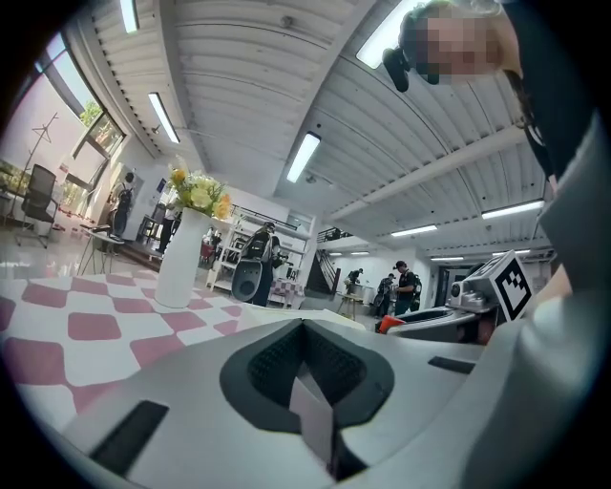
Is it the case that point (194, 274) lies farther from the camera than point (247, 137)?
nope
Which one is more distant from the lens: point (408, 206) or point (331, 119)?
point (408, 206)
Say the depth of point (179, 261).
about 0.27 metres
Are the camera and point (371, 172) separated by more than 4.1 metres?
nope
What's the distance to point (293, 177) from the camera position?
about 2.50 metres
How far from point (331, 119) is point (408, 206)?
about 2.50 metres
